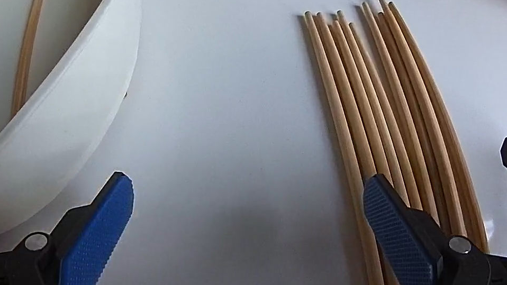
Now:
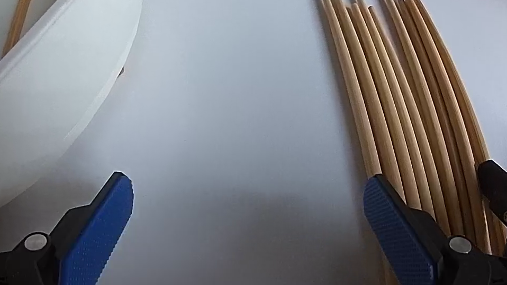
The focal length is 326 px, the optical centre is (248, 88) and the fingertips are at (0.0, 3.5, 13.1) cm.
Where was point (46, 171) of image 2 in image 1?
[60, 188]
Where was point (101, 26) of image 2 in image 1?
[109, 60]
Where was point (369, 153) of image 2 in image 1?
[349, 159]
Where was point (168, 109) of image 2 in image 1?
[167, 125]
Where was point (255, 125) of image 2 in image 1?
[246, 137]
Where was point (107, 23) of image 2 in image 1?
[113, 56]
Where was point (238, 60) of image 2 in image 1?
[229, 79]
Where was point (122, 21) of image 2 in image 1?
[126, 51]
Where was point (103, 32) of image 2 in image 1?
[111, 62]
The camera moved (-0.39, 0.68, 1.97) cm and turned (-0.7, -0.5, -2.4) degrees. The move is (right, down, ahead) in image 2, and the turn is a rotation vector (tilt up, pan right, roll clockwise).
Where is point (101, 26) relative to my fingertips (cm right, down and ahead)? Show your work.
Same point in image 1: (109, 60)
Lens distortion: too large to triangulate
Estimated depth ≈ 11.3 cm
Right of the camera ≈ -5.6 cm
Down from the camera ≈ -2.3 cm
Offset = (right, down, depth) − fingertips = (-5.6, -2.3, 11.3) − (0.0, 3.5, 13.1) = (-5.6, -5.8, -1.8) cm
Between the fingers? no
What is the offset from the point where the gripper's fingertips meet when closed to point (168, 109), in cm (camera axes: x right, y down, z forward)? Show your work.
Same point in image 1: (167, 125)
Lens distortion: small
Corrected for the turn = (167, 125) rotated by (0.7, 0.5, 2.4) degrees = (169, 118)
Parallax in y = 118 − 109 = 9 px, too small to triangulate
Estimated depth ≈ 15.8 cm
Right of the camera = (x − centre x) × depth ÷ focal length = (168 − 248) × 15.8 ÷ 326 = -3.9 cm
Down from the camera = (y − centre y) × depth ÷ focal length = (109 − 88) × 15.8 ÷ 326 = 1.0 cm
Offset = (right, down, depth) − fingertips = (-3.9, 1.0, 15.8) − (0.0, 3.5, 13.1) = (-3.9, -2.5, 2.7) cm
Between the fingers? no
